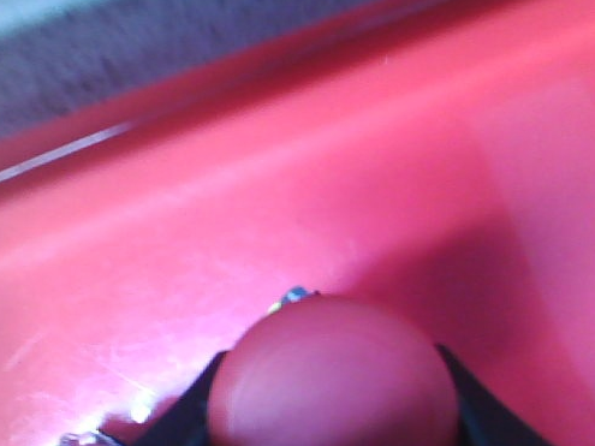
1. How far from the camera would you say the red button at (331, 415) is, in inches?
Around 3.2 inches.
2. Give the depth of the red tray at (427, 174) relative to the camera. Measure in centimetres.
It's roughly 18.8 centimetres from the lens.
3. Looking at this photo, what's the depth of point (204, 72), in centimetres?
Roughly 16.9 centimetres.
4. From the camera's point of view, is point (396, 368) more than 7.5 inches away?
nope
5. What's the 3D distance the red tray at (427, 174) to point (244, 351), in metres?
Best guess: 0.117 metres.
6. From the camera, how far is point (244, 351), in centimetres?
Maybe 8.7 centimetres.
